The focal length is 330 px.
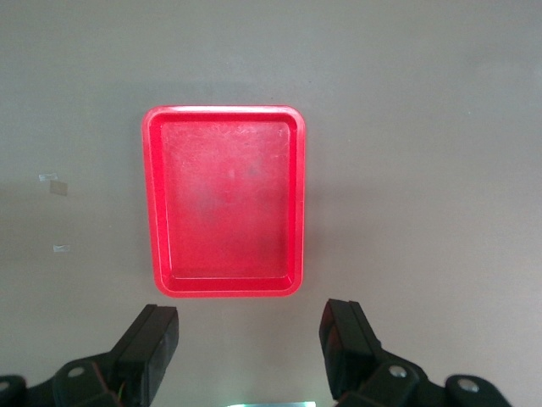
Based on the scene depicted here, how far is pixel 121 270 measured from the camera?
608 mm

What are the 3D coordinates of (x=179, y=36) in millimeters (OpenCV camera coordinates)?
(-151, -270, 524)

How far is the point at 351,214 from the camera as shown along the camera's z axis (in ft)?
1.948

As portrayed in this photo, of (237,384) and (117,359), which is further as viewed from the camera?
(237,384)

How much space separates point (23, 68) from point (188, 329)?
535 mm

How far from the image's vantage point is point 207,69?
536mm

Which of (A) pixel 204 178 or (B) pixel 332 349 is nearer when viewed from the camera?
(B) pixel 332 349

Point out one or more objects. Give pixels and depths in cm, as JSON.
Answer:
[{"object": "red tray", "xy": [224, 199], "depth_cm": 58.2}]

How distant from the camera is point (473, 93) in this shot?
0.552 meters

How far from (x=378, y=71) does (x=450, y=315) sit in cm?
48.4

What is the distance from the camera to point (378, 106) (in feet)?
1.815

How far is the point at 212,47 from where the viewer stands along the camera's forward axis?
0.528 m

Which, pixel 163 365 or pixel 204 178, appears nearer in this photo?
pixel 163 365

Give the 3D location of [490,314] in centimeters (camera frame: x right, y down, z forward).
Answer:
(43.2, 21.7, 64.4)

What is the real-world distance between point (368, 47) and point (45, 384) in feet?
1.891

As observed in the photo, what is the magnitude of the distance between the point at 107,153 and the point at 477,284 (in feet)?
2.383

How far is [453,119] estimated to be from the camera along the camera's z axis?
0.561 metres

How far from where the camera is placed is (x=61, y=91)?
0.538 m
